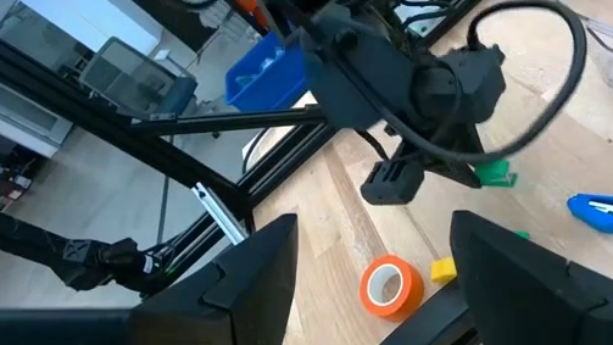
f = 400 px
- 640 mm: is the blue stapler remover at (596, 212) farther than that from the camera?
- no
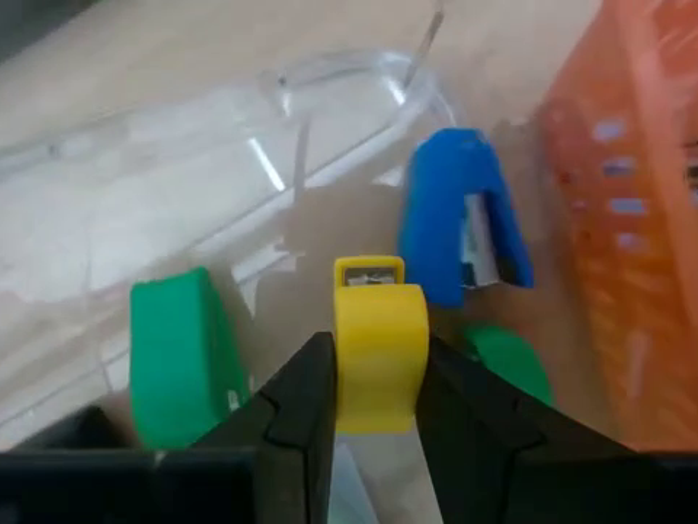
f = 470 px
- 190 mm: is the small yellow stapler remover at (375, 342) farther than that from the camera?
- no
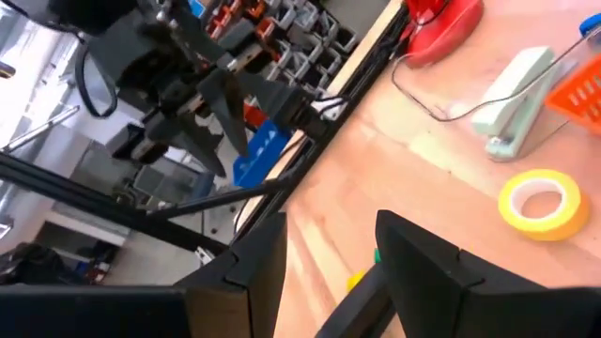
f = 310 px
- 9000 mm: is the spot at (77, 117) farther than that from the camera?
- no
